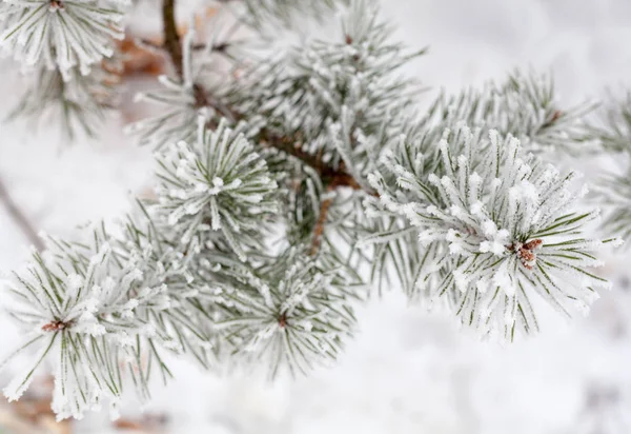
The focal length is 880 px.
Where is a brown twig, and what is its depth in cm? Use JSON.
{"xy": [320, 225], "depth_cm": 38.6}
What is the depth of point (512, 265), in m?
0.30
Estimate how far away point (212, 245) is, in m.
0.37
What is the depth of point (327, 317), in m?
0.35
